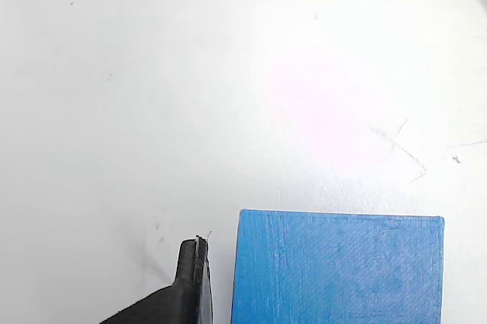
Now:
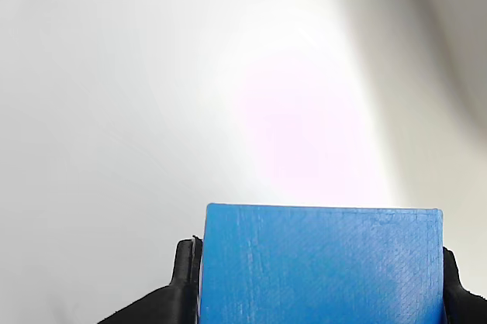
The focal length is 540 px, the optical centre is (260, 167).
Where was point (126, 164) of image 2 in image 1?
[226, 66]
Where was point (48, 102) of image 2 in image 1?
[120, 6]
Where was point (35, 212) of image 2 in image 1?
[108, 132]
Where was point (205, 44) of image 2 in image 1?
out of view
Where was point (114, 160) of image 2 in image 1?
[210, 63]
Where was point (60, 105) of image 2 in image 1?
[136, 7]
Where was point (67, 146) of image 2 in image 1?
[147, 51]
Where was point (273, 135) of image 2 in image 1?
[397, 29]
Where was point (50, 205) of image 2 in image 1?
[128, 121]
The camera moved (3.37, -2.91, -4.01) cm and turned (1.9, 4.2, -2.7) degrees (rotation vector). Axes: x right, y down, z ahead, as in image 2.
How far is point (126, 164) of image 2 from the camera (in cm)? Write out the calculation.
In image 1: (226, 66)
Lens distortion: small
Without the rotation = (226, 66) rotated by (-1.9, -4.2, 2.7) degrees = (191, 81)
Disparity in y = 81 - 164 = -83 px
Pixels from centre = 81 - 167 = -86 px
Depth = (focal length × move down - pixels from centre × move ahead) / disparity = (540 × (-2.91) - (-86) × (-4.01)) / (-83) = (-1571.4 - 344.86) / (-83) = -1916.26 / (-83) = 23.1 cm
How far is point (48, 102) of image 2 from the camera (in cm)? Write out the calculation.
In image 1: (120, 6)
Lens distortion: too large to triangulate
Depth by eye ≈ 23.1 cm
